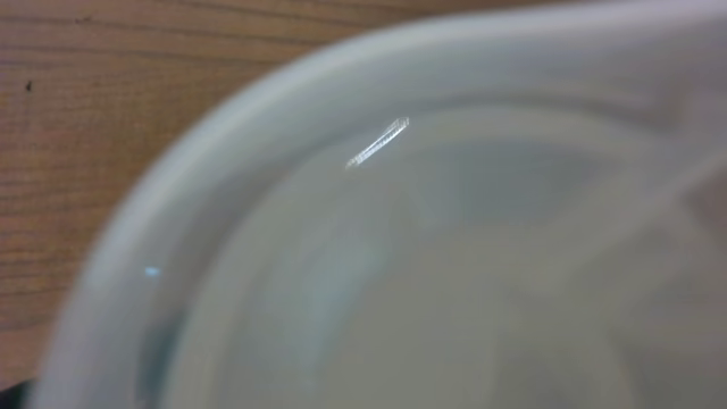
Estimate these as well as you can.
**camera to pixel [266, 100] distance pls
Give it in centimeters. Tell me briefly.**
The distance between the lens and pixel [266, 100] is 19.2 centimeters.

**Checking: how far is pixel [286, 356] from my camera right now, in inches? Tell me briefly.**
The distance from the camera to pixel [286, 356] is 5.9 inches.

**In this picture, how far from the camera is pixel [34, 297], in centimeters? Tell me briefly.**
The camera sees pixel [34, 297] at a depth of 16.8 centimeters.

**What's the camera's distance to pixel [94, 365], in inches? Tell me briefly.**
Relative to the camera, pixel [94, 365] sits at a depth of 6.3 inches.

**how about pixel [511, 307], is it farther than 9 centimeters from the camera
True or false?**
true

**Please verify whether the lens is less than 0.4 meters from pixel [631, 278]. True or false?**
true

